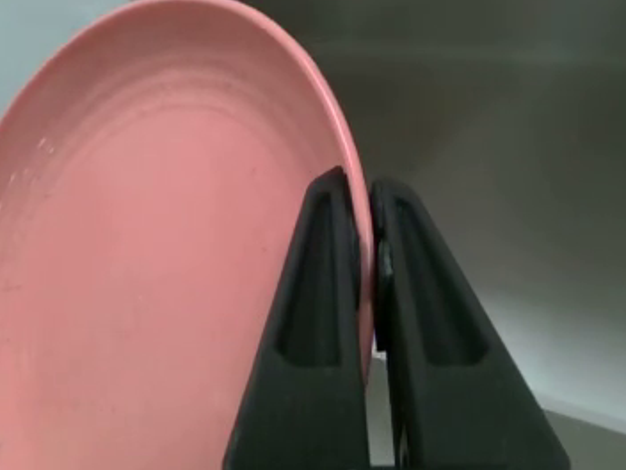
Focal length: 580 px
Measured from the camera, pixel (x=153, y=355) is 16 centimetres away.
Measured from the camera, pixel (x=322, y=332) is 9 centimetres away.
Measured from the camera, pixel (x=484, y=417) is 7 centimetres away.
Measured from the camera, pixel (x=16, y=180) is 19 centimetres away.
